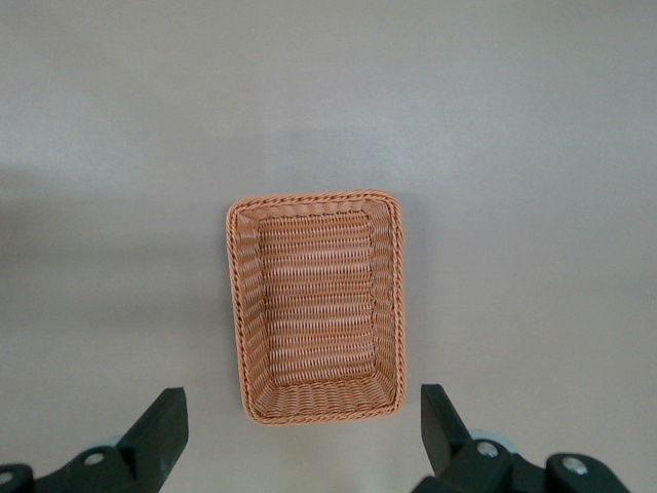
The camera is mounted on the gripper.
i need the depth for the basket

0.618 m

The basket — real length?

0.340 m

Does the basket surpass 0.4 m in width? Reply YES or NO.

NO

